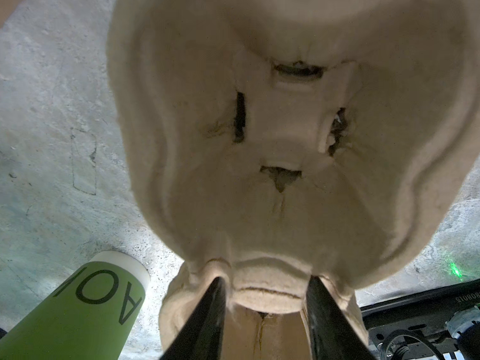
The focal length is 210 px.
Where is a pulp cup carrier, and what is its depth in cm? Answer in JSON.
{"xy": [446, 94], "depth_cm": 5.6}
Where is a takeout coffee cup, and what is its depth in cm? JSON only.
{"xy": [84, 316], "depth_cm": 15.8}
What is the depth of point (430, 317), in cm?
19.2
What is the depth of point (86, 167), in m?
0.166
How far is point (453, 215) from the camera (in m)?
0.157
